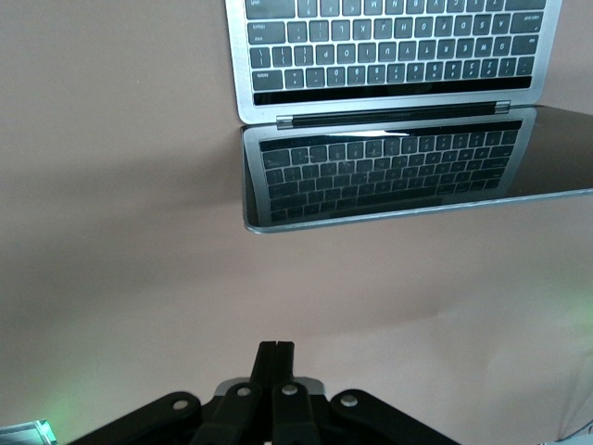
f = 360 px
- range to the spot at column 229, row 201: 358mm.
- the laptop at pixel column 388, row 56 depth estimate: 321mm.
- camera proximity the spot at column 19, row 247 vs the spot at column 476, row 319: The spot at column 19, row 247.
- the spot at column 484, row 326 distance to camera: 487mm.
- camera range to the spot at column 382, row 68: 324mm.
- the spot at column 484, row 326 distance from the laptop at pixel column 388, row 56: 376mm.
